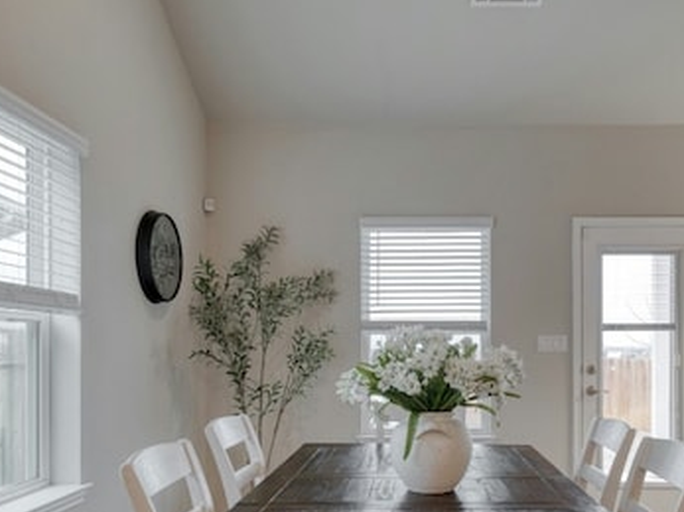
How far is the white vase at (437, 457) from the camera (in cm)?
177.8
